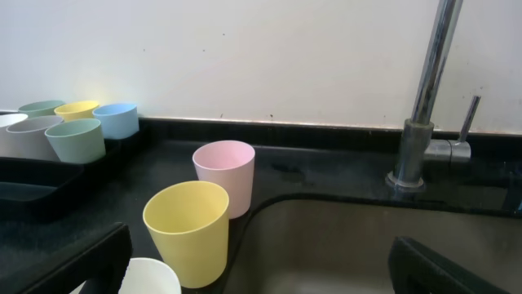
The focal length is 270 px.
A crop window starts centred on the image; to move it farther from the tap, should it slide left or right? left
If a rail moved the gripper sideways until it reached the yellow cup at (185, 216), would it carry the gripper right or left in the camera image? left
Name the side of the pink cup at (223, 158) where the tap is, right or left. right
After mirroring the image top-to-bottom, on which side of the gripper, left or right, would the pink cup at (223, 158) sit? left
